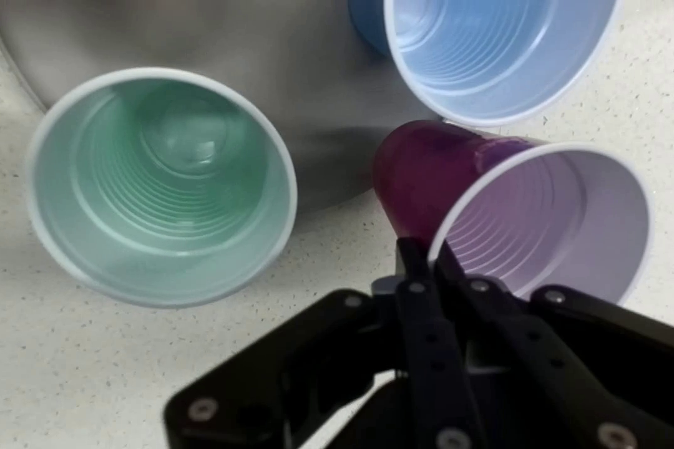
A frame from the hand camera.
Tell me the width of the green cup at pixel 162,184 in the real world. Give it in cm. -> Around 9.0 centimeters.
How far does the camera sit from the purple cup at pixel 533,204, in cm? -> Around 21.0 centimeters.
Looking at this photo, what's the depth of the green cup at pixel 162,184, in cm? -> Around 25.7 centimeters.
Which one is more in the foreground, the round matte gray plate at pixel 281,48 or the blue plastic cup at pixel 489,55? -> The blue plastic cup.
